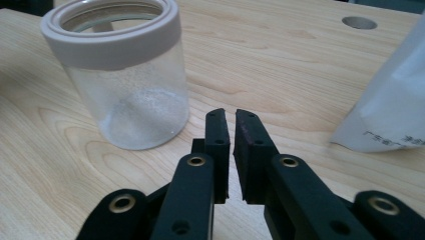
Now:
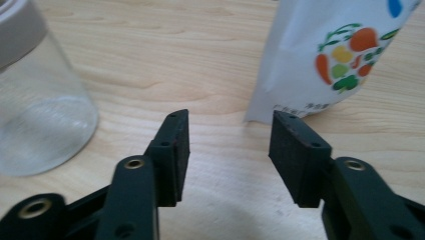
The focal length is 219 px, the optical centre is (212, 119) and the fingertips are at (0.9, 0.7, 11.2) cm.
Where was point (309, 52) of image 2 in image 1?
[421, 86]
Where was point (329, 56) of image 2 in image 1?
out of view
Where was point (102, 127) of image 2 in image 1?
[191, 121]
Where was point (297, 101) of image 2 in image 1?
[394, 132]
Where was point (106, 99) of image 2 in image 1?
[195, 97]
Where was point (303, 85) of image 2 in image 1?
[406, 117]
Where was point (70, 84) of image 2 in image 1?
[175, 81]
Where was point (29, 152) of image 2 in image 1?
[132, 131]
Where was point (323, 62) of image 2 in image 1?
out of view
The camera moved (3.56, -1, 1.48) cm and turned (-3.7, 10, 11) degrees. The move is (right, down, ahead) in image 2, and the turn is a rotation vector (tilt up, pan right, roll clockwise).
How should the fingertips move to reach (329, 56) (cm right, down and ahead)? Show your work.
Match in image 1: out of view, so can't triangulate
Depth by eye ≈ 12.1 cm
Right of the camera = (x - centre x) * depth / focal length = (329 - 212) * 12.1 / 219 = 6.5 cm
Down from the camera = (y - centre y) * depth / focal length = (56 - 119) * 12.1 / 219 = -3.5 cm
Offset = (right, down, depth) - fingertips = (6.5, -3.5, 12.1) - (0.9, 0.7, 11.2) = (5.6, -4.2, 0.9) cm
If I closed now, would that point be between the fingertips? no
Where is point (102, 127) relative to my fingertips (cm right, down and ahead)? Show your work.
Match in image 1: (191, 121)
Lens distortion: small
Corrected for the turn = (191, 121) rotated by (3.7, -10, -11) degrees = (151, 115)
Shift in x = 151 - 102 = 49 px
Pixels from centre = 151 - 212 = -61 px
Depth = (focal length * move right - pixels from centre * move ahead) / shift = (219 * 3.56 - (-61) * 1.48) / 49 = (779.64 - (-90.28)) / 49 = 869.92 / 49 = 17.8 cm
Right of the camera = (x - centre x) * depth / focal length = (102 - 212) * 17.8 / 219 = -8.9 cm
Down from the camera = (y - centre y) * depth / focal length = (127 - 119) * 17.8 / 219 = 0.7 cm
Offset = (right, down, depth) - fingertips = (-8.9, 0.7, 17.8) - (0.9, 0.7, 11.2) = (-9.8, 0.0, 6.6) cm
If I closed now, would that point be between the fingertips? no
